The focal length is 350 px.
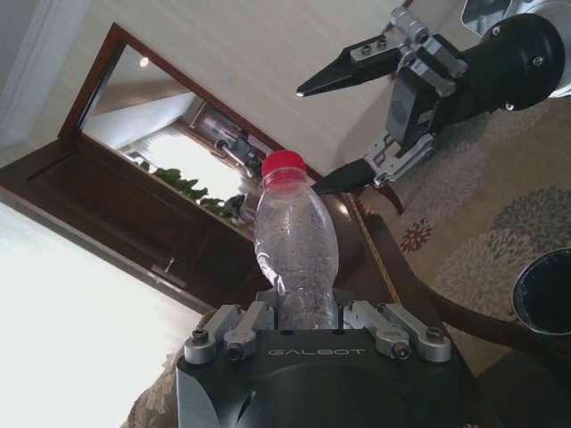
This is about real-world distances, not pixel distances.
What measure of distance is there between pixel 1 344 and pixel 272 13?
278.8cm

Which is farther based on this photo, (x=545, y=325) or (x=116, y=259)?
(x=116, y=259)

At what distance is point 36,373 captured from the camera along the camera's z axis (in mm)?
2260

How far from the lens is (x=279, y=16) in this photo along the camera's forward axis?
2290 millimetres

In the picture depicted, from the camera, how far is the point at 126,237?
217.7 centimetres

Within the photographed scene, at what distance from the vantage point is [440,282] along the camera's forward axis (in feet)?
4.956

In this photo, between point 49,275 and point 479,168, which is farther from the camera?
point 49,275

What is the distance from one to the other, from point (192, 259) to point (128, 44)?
1495mm

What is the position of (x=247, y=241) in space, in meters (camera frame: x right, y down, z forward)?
(-0.315, 0.179, 2.772)

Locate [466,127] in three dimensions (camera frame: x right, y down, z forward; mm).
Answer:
(1044, -530, 2047)

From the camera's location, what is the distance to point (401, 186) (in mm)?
2299

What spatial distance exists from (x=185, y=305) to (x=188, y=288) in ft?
0.416

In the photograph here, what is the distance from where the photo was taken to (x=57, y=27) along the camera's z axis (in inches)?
87.86

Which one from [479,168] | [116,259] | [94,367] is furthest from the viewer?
[94,367]

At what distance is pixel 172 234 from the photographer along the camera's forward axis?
2416mm

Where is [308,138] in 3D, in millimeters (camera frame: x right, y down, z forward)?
(153, -592, 2609)

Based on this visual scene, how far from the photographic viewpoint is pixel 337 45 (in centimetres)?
235.7

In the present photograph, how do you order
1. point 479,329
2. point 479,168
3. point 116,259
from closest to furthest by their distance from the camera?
point 479,329 → point 479,168 → point 116,259

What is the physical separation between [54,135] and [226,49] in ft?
4.646

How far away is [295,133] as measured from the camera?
259.4cm

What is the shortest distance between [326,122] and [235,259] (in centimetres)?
121.4

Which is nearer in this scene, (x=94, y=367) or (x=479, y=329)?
(x=479, y=329)

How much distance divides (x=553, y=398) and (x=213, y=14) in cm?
254.0
